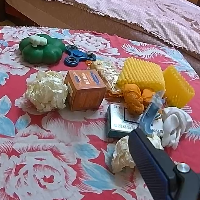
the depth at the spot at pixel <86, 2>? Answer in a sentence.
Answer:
The estimated depth of the spot at pixel <86, 2> from the camera is 1.011 m.
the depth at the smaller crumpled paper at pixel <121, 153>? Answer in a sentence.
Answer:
The estimated depth of the smaller crumpled paper at pixel <121, 153> from the camera is 0.221 m.
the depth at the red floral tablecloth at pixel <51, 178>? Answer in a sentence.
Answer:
The estimated depth of the red floral tablecloth at pixel <51, 178> from the camera is 0.202 m.
